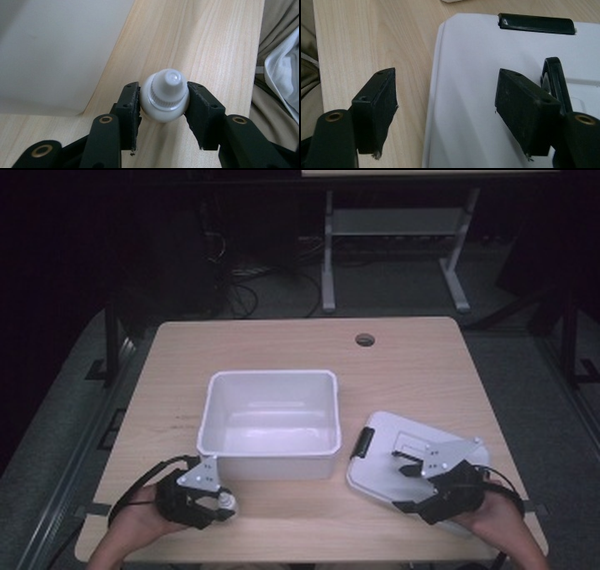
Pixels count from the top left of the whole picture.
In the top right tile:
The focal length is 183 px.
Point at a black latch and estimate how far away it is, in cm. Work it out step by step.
Location: (535, 24)
Opposite edges: (499, 21), (574, 27)
Size in the image = √((574 - 499)² + (27 - 21)²) = 75 px
Actual size ≈ 6.7 cm
Distance from the camera = focal length · actual size / size in the image = 183 · 6.7 / 75 = 16.3 cm
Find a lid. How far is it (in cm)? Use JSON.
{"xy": [469, 92], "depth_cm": 14.1}
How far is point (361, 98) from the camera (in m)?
0.070
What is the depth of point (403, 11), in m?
0.211
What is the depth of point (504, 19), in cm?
16.8
